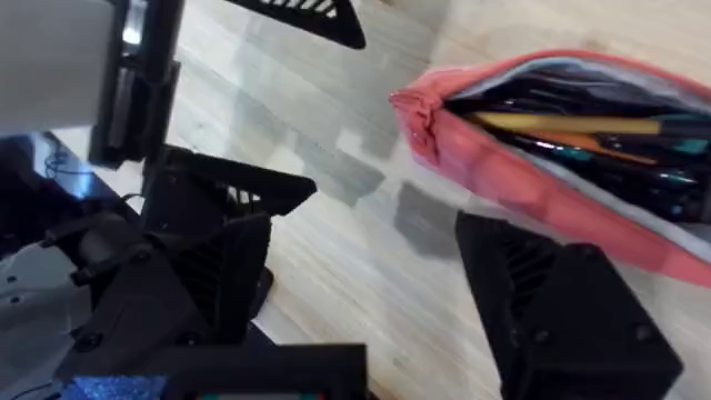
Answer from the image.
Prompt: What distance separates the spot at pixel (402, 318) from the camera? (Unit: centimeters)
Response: 37.4 cm

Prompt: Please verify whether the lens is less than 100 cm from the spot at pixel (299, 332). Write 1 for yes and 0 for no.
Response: 1

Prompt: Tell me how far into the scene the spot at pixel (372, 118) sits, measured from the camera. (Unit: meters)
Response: 0.358 m

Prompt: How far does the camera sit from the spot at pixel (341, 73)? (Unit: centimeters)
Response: 36.6 cm

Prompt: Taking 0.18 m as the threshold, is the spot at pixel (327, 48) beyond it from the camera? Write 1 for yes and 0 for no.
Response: 1

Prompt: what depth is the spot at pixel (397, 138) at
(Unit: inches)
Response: 13.8 in

